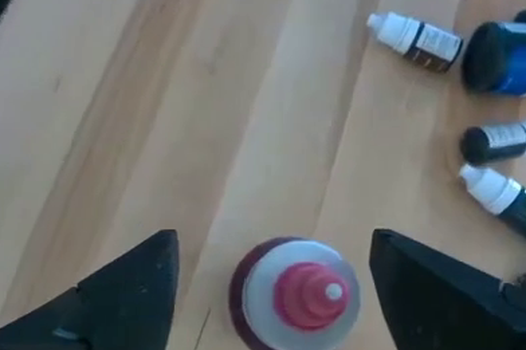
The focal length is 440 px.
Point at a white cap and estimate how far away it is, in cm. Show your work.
Location: (491, 188)
Endpoints: (470, 165), (509, 204)
Span in the image = sqrt((509 - 470)^2 + (204 - 165)^2) = 55 px
Actual span ≈ 2.4 cm
Distance = focal length * actual span / span in the image = 440 * 2.4 / 55 = 19.2 cm
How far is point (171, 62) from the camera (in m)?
0.224
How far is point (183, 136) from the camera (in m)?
0.213
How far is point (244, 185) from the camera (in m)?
0.207
